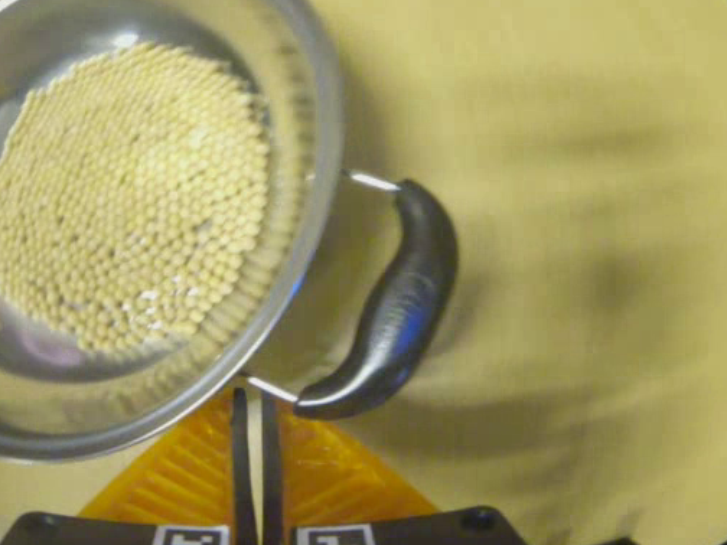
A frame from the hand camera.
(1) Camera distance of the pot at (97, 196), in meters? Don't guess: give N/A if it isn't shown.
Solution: 0.203 m
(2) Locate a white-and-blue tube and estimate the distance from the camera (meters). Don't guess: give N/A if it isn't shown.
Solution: N/A
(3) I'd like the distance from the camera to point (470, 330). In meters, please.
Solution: 0.197 m
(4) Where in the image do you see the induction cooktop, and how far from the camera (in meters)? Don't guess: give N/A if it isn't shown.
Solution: N/A
